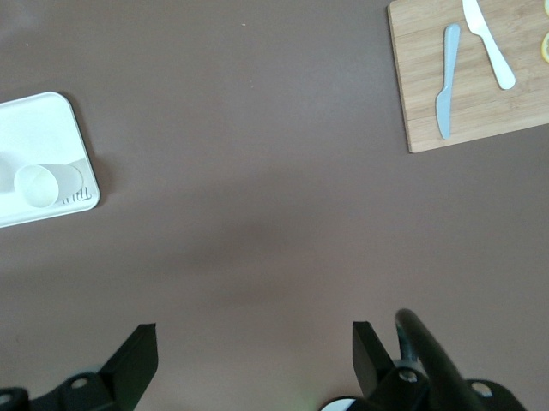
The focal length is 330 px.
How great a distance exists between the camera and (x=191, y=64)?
0.563 metres

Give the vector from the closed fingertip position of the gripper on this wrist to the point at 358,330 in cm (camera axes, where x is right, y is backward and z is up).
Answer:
(4.5, 2.6, 0.8)

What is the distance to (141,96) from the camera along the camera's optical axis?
0.581m

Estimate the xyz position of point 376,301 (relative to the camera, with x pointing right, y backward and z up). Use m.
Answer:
(0.193, -0.642, -0.184)

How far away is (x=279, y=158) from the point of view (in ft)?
1.936

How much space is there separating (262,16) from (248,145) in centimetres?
20.9

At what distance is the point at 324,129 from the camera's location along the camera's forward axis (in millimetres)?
572

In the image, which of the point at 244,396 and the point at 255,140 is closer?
the point at 255,140

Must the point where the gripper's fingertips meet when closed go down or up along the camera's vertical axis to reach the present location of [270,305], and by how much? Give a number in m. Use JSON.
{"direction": "down", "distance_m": 0.136}

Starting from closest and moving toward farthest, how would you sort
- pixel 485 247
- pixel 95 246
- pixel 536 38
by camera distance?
pixel 536 38 < pixel 485 247 < pixel 95 246

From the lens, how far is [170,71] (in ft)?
1.864

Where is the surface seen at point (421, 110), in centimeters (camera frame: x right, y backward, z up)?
(23.8, -54.1, 15.8)

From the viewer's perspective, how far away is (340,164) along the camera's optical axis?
585 mm

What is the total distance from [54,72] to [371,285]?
69.8 cm

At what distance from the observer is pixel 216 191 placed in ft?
2.010

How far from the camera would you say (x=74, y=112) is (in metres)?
0.597

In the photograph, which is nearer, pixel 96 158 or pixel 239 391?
pixel 96 158

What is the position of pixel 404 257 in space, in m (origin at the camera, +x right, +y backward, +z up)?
(0.238, -0.616, -0.094)

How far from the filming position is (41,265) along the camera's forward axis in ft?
2.222

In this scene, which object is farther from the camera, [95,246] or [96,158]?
[95,246]

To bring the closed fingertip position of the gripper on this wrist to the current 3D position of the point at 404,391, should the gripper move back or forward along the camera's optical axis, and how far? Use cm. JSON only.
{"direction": "back", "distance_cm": 6.7}

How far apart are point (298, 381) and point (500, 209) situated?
520mm

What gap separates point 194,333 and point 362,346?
24.86 inches

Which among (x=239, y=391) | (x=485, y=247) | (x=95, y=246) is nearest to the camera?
(x=485, y=247)

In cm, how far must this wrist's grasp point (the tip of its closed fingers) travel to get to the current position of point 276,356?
58.1

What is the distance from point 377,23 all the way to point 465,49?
14.3 centimetres

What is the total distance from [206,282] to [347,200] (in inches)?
12.51
